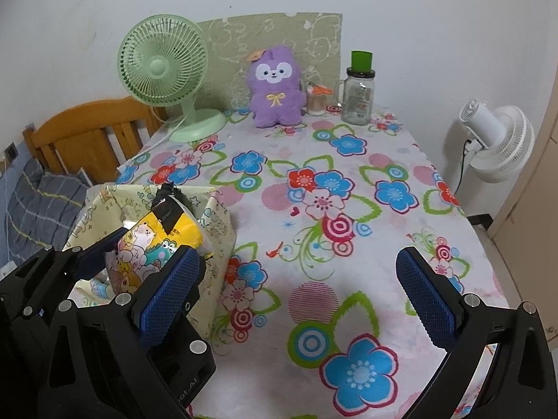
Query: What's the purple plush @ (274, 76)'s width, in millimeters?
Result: 123 mm.
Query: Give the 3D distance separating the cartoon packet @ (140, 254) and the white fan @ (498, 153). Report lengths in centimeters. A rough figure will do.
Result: 84 cm.
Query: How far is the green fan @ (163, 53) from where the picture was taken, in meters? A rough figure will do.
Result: 0.38 m.
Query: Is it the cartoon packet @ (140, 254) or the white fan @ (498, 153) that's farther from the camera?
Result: The white fan.
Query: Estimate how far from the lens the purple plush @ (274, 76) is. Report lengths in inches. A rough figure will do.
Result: 22 in.
